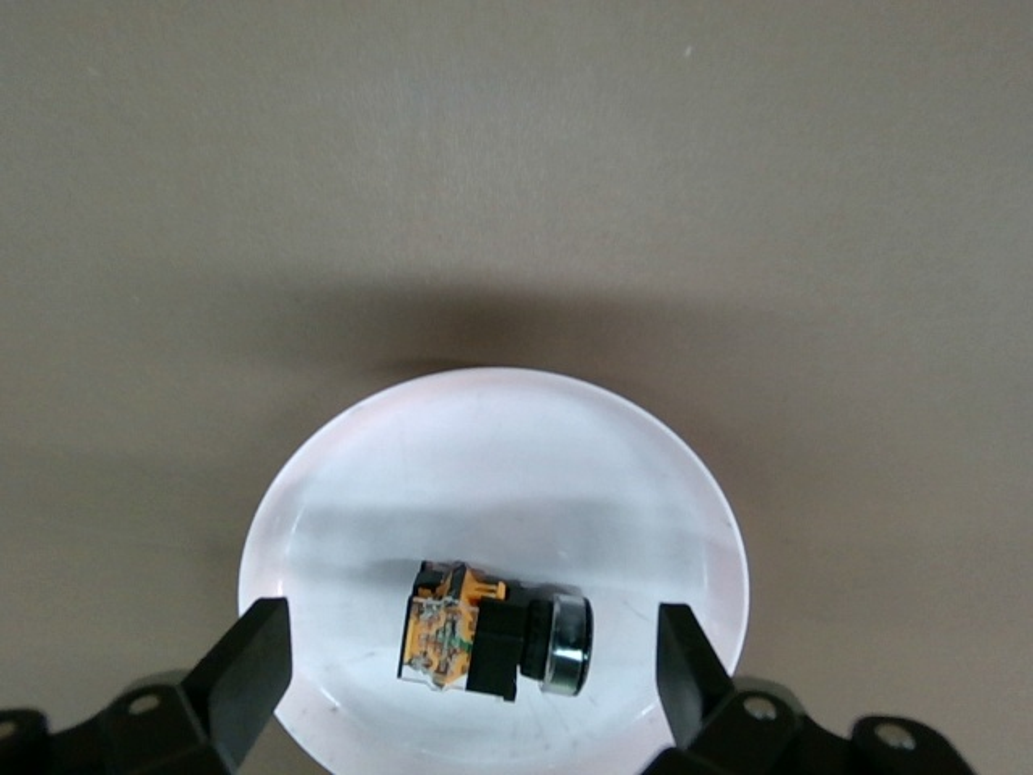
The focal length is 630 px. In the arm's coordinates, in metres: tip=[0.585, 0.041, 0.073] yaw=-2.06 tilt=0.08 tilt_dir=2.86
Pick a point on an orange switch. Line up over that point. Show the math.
Orange switch: at (485, 632)
Where the gripper would land: (486, 511)
Offset right in the image ≈ 0.000 m
Offset up in the image ≈ -0.033 m
Image right, in the arm's axes = (cos(yaw), sin(yaw)) = (cos(-2.06), sin(-2.06)) = (-0.470, -0.883)
Image up, in the arm's axes = (-sin(yaw), cos(yaw)) = (0.883, -0.470)
Move = offset right * image right + offset up * image up = 0.000 * (-0.470, -0.883) + (-0.033) * (0.883, -0.470) = (-0.029, 0.016) m
Target = tip + move = (0.585, 0.041) + (-0.029, 0.016) = (0.556, 0.057) m
Length of the move = sqrt((-0.029)^2 + 0.016^2) = 0.033 m
Lined up already (within 0.02 m)? 0.033 >= 0.02, so no
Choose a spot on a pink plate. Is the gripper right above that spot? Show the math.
Pink plate: at (485, 467)
Where the gripper would land: (486, 511)
Offset right in the image ≈ 0.000 m
Offset up in the image ≈ 0.018 m
Image right, in the arm's axes = (cos(yaw), sin(yaw)) = (cos(-2.06), sin(-2.06)) = (-0.470, -0.883)
Image up, in the arm's axes = (-sin(yaw), cos(yaw)) = (0.883, -0.470)
Move = offset right * image right + offset up * image up = 0.000 * (-0.470, -0.883) + 0.018 * (0.883, -0.470) = (0.016, -0.008) m
Target = tip + move = (0.585, 0.041) + (0.016, -0.008) = (0.601, 0.033) m
Length of the move = sqrt(0.016^2 + (-0.008)^2) = 0.018 m
Lined up (within 0.02 m)? 0.018 < 0.02, so yes
